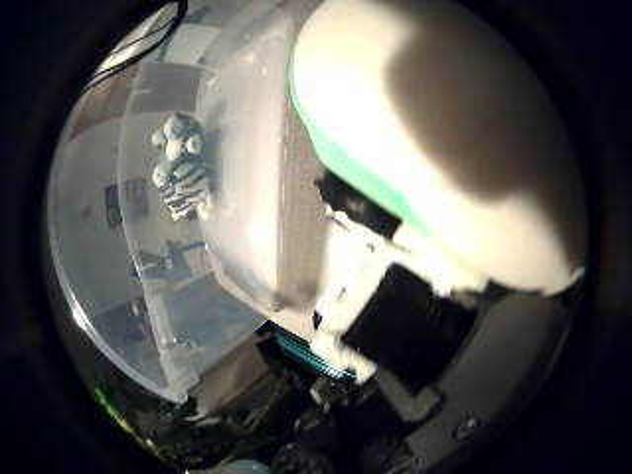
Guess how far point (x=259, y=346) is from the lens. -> 114.6 cm
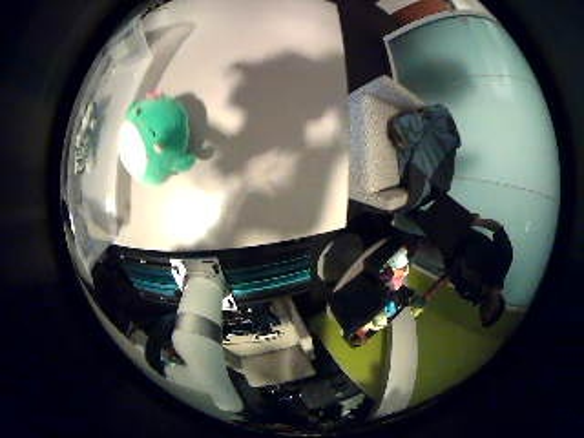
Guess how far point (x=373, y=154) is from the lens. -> 78.9 cm
